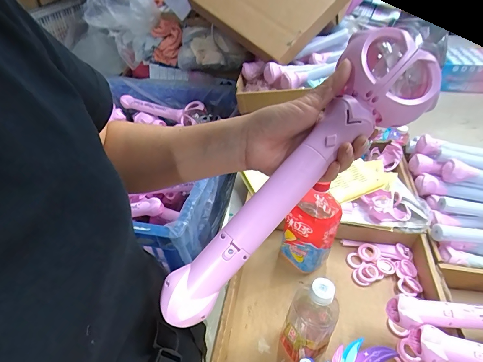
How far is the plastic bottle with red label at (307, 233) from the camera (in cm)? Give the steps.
Opposite edges: (328, 182), (298, 269)
Real span ≈ 17.7 cm
Span in the image = √((328 - 298)² + (269 - 182)²) = 92 px
Focal length ≈ 300 px
Depth = focal length · real span / span in the image = 300 · 17.7 / 92 = 57.7 cm
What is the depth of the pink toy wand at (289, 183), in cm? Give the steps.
Opposite edges: (160, 306), (433, 54)
Real span ≈ 34.0 cm
Span in the image = √((433 - 160)² + (306 - 54)²) = 372 px
Depth = focal length · real span / span in the image = 300 · 34.0 / 372 = 27.4 cm
